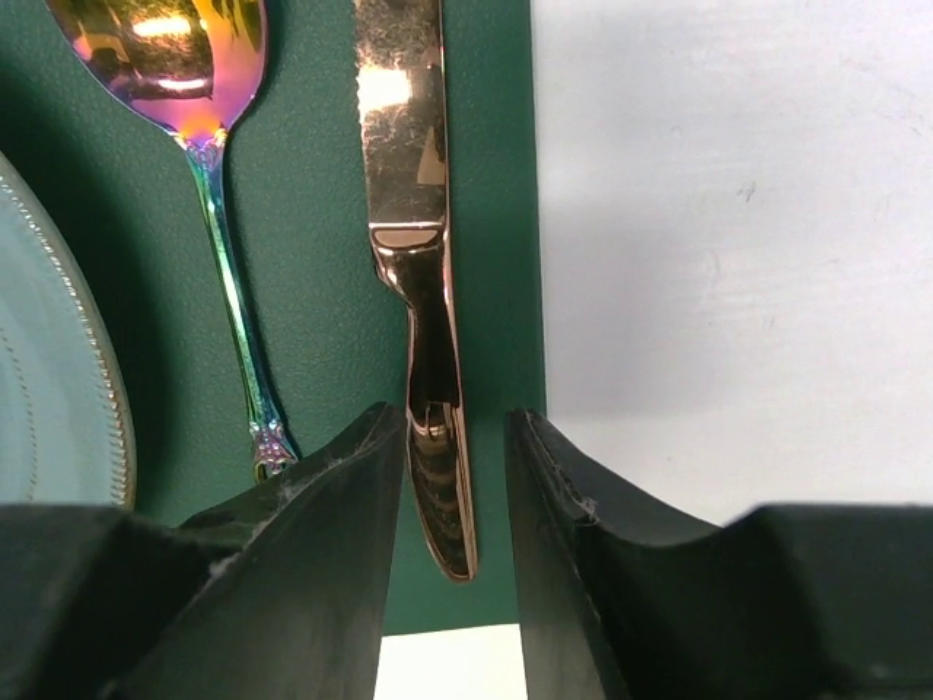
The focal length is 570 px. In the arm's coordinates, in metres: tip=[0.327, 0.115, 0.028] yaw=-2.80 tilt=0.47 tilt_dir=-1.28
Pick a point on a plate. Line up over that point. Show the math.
Plate: at (66, 426)
Spot straight below the gripper: (452, 396)
Error right in the picture ~ -0.100 m
Error up in the picture ~ -0.001 m
Picture right, in the arm's axes = (cos(yaw), sin(yaw)) = (cos(-2.80), sin(-2.80)) = (-0.942, -0.335)
Picture up, in the arm's axes = (-sin(yaw), cos(yaw)) = (0.335, -0.942)
Move = error right * picture right + error up * picture up = -0.100 * (-0.942, -0.335) + (-0.001) * (0.335, -0.942) = (0.094, 0.034) m
New position = tip + move = (0.327, 0.115) + (0.094, 0.034) = (0.421, 0.149) m
Length of the move = sqrt(0.094**2 + 0.034**2) = 0.100 m
Lined up already (within 0.02 m)? 0.100 >= 0.02, so no
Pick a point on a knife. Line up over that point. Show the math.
Knife: at (400, 32)
Spot straight below the gripper: (452, 396)
Error right in the picture ~ -0.011 m
Error up in the picture ~ 0.090 m
Picture right, in the arm's axes = (cos(yaw), sin(yaw)) = (cos(-2.80), sin(-2.80)) = (-0.942, -0.335)
Picture up, in the arm's axes = (-sin(yaw), cos(yaw)) = (0.335, -0.942)
Move = error right * picture right + error up * picture up = -0.011 * (-0.942, -0.335) + 0.090 * (0.335, -0.942) = (0.041, -0.081) m
New position = tip + move = (0.327, 0.115) + (0.041, -0.081) = (0.368, 0.034) m
Length of the move = sqrt(0.041**2 + (-0.081)**2) = 0.091 m
Lined up already (within 0.02 m)? 0.091 >= 0.02, so no
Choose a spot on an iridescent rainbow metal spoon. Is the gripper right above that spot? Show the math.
Iridescent rainbow metal spoon: at (182, 61)
Spot straight below the gripper: (452, 396)
Error right in the picture ~ -0.054 m
Error up in the picture ~ 0.083 m
Picture right, in the arm's axes = (cos(yaw), sin(yaw)) = (cos(-2.80), sin(-2.80)) = (-0.942, -0.335)
Picture up, in the arm's axes = (-sin(yaw), cos(yaw)) = (0.335, -0.942)
Move = error right * picture right + error up * picture up = -0.054 * (-0.942, -0.335) + 0.083 * (0.335, -0.942) = (0.079, -0.060) m
New position = tip + move = (0.327, 0.115) + (0.079, -0.060) = (0.406, 0.055) m
Length of the move = sqrt(0.079**2 + (-0.060)**2) = 0.099 m
Lined up (within 0.02 m)? 0.099 >= 0.02, so no
